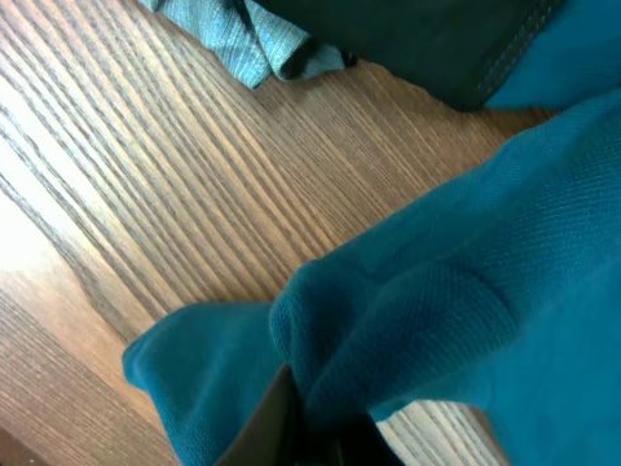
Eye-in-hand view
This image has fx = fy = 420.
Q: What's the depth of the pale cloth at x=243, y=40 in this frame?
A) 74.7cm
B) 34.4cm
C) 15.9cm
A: C
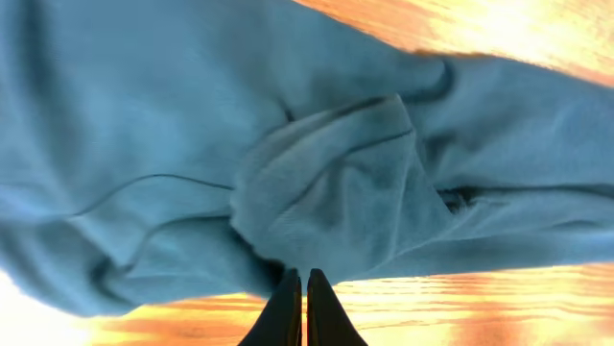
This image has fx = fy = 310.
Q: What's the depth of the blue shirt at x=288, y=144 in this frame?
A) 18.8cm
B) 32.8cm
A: A
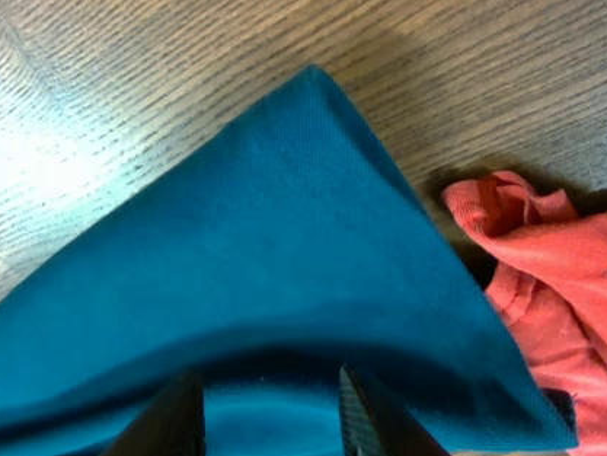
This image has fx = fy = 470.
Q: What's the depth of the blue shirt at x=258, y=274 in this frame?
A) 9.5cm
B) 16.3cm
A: B
